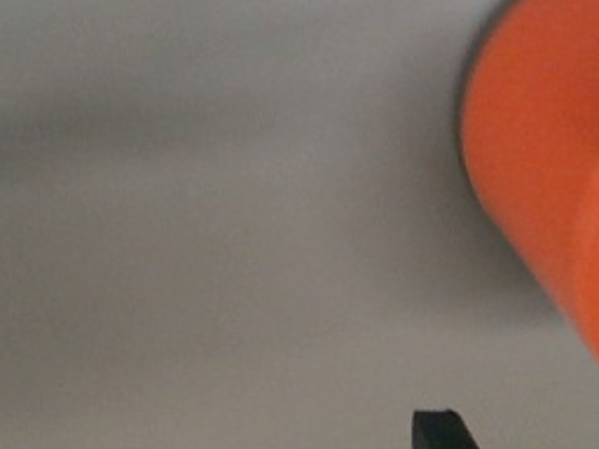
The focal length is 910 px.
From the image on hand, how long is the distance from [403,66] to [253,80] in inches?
3.07

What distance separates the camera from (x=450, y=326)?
1.777 feet

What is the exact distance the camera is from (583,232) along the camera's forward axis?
334mm

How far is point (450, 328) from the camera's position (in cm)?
54.2

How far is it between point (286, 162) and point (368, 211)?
2.12 inches

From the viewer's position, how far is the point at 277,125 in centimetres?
48.0

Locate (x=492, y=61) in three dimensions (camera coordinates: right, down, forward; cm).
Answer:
(9.2, -7.8, 43.8)

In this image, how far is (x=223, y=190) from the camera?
0.493m

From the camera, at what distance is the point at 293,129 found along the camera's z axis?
0.481m

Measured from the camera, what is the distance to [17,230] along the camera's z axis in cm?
49.3

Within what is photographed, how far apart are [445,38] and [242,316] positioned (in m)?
0.193

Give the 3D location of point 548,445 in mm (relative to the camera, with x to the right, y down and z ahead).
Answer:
(148, 130, 584)

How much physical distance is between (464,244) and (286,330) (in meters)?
0.112

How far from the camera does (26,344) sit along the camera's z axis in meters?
0.525

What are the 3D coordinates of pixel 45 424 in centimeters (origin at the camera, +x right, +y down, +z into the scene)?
(-15.2, 11.9, 54.9)

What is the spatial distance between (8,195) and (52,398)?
132 millimetres

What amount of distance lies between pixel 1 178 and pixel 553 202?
0.285m

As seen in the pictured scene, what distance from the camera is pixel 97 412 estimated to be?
1.799 ft

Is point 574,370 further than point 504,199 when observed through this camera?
Yes
